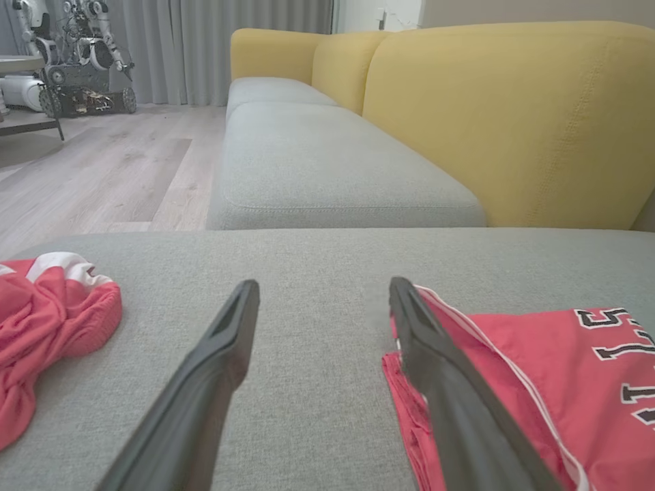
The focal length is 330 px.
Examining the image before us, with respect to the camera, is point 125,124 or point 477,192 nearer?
point 477,192

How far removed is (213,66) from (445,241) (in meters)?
3.59

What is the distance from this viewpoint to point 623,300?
13.23 inches

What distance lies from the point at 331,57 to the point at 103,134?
61.87 inches

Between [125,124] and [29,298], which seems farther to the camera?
[125,124]

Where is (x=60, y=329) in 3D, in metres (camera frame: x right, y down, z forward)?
(-0.181, 0.057, 0.215)

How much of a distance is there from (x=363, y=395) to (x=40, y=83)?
11.242 feet

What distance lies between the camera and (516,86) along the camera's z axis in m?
0.68

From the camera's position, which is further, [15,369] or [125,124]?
[125,124]

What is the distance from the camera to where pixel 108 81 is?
272.0cm

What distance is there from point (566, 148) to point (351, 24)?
8.590ft

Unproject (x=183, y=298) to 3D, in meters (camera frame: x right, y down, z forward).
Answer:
(-0.130, 0.048, 0.295)

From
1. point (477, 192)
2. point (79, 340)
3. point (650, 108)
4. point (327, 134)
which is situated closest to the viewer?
point (79, 340)

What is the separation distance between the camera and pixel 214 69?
331.2cm

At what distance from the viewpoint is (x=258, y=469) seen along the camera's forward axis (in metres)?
0.18

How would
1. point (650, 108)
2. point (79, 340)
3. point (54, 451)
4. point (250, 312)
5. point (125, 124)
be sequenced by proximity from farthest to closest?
point (125, 124)
point (650, 108)
point (79, 340)
point (54, 451)
point (250, 312)

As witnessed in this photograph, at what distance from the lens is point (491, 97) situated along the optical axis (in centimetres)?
75.2

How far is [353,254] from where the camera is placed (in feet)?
1.26

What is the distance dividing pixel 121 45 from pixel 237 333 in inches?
155.76

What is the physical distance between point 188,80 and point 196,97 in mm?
158

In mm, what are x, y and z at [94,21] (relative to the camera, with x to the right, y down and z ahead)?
(-1857, -1794, 2601)

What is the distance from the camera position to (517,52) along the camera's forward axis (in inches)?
27.44

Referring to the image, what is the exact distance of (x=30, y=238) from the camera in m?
1.03
